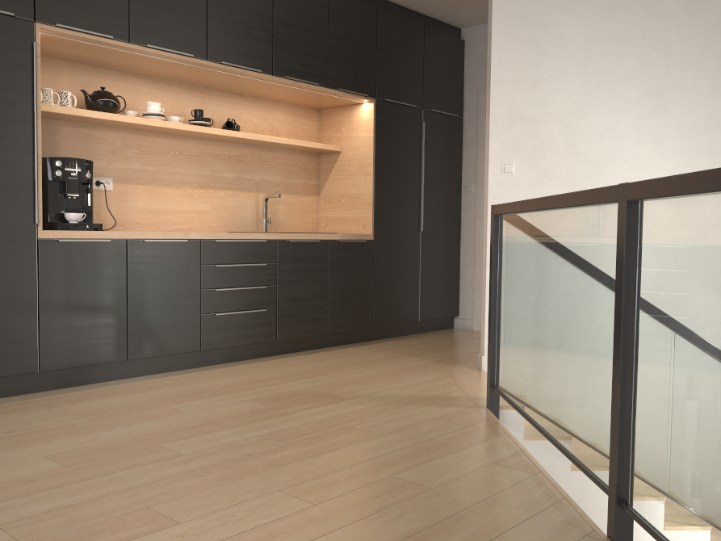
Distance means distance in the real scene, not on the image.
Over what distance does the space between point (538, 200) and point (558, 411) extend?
80 centimetres

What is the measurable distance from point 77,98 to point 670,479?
13.0 feet

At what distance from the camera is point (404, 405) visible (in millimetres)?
3567

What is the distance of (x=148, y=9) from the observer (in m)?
4.08

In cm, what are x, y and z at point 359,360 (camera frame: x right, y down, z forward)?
(-1, 61, 482)

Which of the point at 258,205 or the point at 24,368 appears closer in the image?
the point at 24,368

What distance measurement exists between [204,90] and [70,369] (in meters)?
2.23

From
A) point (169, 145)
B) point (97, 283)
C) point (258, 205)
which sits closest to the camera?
point (97, 283)

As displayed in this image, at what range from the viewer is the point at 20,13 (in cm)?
356

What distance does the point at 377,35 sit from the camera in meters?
5.53

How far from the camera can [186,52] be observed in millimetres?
4277

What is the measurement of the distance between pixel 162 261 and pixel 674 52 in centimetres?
339

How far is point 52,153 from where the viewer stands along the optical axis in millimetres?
4302

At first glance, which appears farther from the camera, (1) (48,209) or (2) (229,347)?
(2) (229,347)

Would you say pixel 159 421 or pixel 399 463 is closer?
pixel 399 463

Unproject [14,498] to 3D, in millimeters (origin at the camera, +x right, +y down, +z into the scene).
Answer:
(-1097, 724, 2268)

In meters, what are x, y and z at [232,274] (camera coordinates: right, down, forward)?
(-0.82, 0.02, 4.60)

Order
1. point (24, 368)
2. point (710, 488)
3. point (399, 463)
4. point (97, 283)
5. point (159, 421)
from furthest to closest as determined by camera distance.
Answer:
point (97, 283), point (24, 368), point (159, 421), point (399, 463), point (710, 488)

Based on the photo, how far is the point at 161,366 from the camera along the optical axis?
4300 mm

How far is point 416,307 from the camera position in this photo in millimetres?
6052

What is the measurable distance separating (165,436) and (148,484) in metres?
0.57

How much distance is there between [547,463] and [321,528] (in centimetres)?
188

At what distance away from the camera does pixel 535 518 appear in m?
2.16
